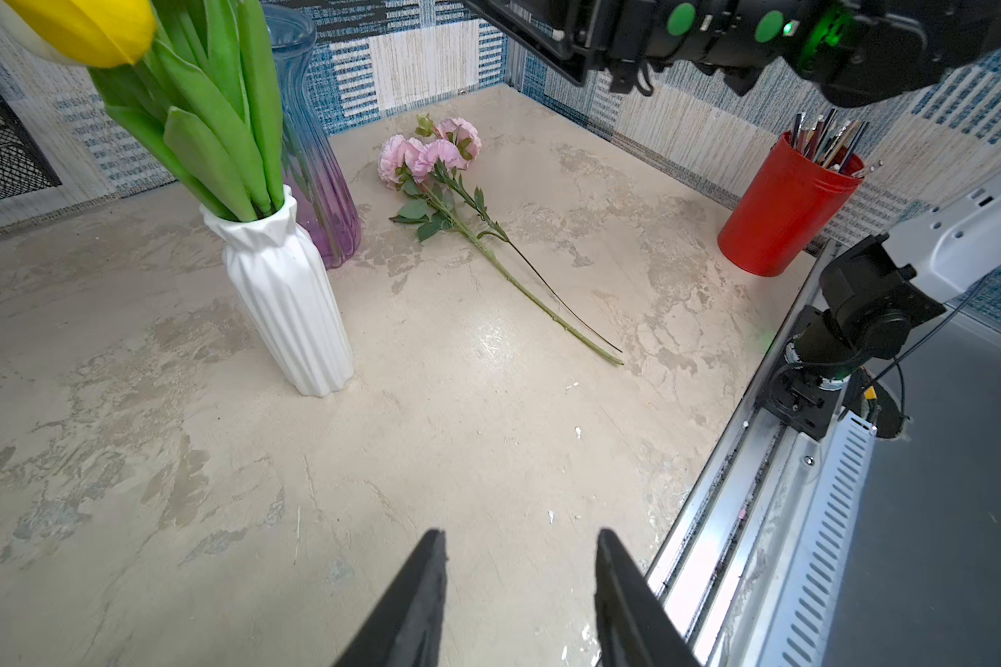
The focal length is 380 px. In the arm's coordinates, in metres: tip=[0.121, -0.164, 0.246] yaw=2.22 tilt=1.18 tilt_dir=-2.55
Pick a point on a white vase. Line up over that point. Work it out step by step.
White vase: at (269, 255)
Where the gripper would land: (484, 636)
Error right in the image ≈ -0.155 m
Error up in the image ≈ 0.174 m
Image right, in the arm's axes = (cos(yaw), sin(yaw)) = (cos(2.22), sin(2.22)) = (-0.605, 0.797)
Image up, in the arm's axes = (-sin(yaw), cos(yaw)) = (-0.797, -0.605)
Move = error right × image right + error up × image up = -0.155 × (-0.605, 0.797) + 0.174 × (-0.797, -0.605) = (-0.045, -0.229) m
Goal = tip + move = (0.121, -0.164) + (-0.045, -0.229) = (0.076, -0.393) m
Distance to move = √((-0.045)² + (-0.229)²) = 0.233 m
Lined up before moving (within 0.02 m)? 0.233 ≥ 0.02, so no
